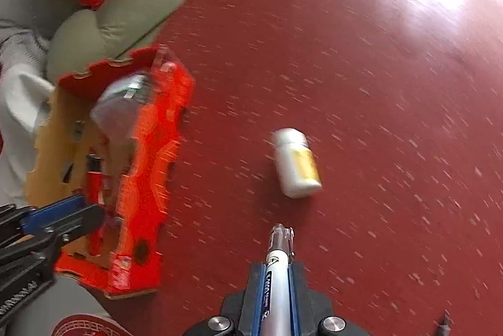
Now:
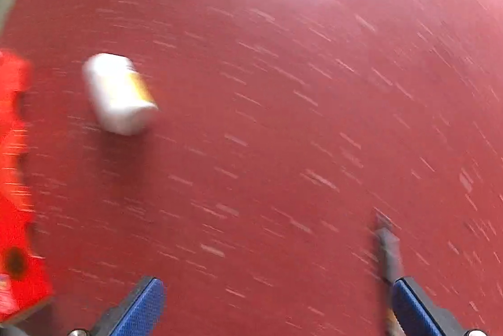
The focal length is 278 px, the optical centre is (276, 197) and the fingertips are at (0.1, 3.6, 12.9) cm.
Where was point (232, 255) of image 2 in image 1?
[341, 312]
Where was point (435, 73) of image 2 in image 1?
out of view
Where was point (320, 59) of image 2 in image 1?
[441, 191]
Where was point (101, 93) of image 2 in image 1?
[292, 166]
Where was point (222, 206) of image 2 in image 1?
[348, 277]
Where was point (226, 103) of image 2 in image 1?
[371, 204]
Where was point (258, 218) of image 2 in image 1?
[368, 293]
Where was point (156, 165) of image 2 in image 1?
[308, 231]
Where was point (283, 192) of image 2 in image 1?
[391, 280]
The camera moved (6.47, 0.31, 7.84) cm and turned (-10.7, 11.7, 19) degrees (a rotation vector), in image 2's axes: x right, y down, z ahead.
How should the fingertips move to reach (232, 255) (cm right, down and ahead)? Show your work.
Match in image 1: (341, 312)
Lens distortion: too large to triangulate
Depth by eye ≈ 19.6 cm
Right of the camera = (x - centre x) × depth / focal length = (232 - 276) × 19.6 / 278 = -3.1 cm
Down from the camera = (y - centre y) × depth / focal length = (255 - 197) × 19.6 / 278 = 4.1 cm
From the fingertips = (right, down, depth) - fingertips = (-3.1, 4.1, 19.6) - (0.1, 3.6, 12.9) = (-3.2, 0.5, 6.7) cm
Between the fingers? no
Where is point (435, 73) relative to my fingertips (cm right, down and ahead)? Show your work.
Match in image 1: out of view, so can't triangulate
Depth by eye ≈ 18.0 cm
Right of the camera ≈ 12.7 cm
Down from the camera ≈ -10.0 cm
From the fingertips = (right, down, depth) - fingertips = (12.7, -10.0, 18.0) - (0.1, 3.6, 12.9) = (12.6, -13.6, 5.1) cm
Between the fingers? no
